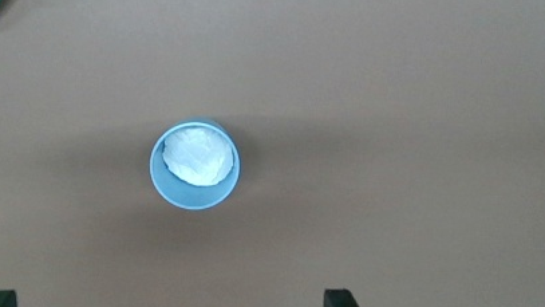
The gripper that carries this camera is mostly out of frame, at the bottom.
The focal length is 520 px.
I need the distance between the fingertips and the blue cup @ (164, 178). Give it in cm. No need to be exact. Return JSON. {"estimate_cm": 36}
